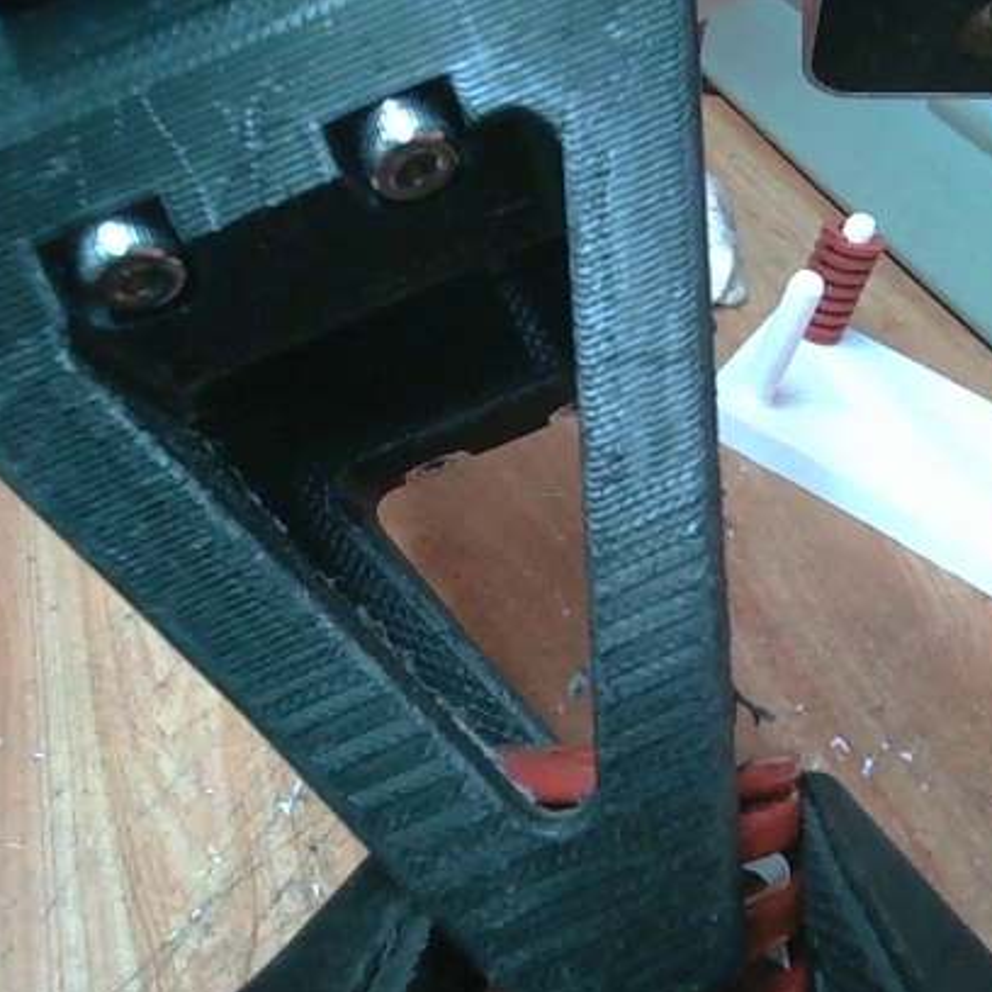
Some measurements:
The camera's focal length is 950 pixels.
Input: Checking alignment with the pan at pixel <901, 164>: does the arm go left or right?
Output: Not visible
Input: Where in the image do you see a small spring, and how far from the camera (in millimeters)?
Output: <842, 275>, 430 mm
